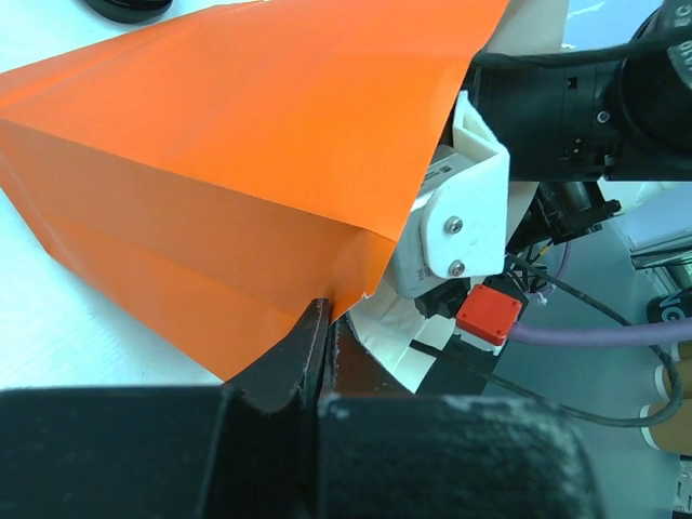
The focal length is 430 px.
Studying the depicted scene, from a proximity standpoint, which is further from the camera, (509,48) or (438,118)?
(509,48)

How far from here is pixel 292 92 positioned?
0.538 ft

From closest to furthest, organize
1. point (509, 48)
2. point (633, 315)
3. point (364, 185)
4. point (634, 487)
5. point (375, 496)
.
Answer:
point (375, 496)
point (364, 185)
point (509, 48)
point (634, 487)
point (633, 315)

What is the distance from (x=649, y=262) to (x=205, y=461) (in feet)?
2.960

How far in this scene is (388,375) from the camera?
0.085m

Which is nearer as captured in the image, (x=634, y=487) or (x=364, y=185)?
(x=364, y=185)

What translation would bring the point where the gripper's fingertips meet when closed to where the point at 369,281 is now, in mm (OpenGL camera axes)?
(13, 12, 19)

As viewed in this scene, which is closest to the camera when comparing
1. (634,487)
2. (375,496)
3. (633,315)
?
(375,496)

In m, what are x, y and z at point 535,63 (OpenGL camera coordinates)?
(0.080, 0.084, -0.175)

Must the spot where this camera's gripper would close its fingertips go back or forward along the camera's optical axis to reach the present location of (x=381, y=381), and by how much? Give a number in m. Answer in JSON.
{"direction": "back", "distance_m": 0.068}

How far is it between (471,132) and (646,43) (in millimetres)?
60

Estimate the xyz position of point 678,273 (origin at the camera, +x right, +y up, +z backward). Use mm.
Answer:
(624, -16, -783)

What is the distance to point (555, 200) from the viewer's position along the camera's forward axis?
0.464 m

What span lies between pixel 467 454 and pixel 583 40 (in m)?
0.787

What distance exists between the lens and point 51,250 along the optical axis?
28.2 centimetres

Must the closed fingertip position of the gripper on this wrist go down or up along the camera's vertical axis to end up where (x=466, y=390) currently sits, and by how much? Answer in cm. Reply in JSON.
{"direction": "down", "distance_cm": 11.9}

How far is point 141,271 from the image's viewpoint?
0.723 feet

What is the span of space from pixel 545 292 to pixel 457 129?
1.628ft

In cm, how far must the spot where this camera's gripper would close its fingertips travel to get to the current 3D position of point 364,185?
4.7

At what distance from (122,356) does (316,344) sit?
0.252 meters

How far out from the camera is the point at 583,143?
0.582ft

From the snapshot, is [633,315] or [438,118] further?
[633,315]

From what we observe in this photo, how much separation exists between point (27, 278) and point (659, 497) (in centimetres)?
78.6

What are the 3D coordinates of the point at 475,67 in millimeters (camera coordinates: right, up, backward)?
(55, 83, -177)

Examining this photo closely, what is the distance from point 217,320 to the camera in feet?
0.646

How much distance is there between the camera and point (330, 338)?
0.109m

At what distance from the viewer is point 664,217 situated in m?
0.729
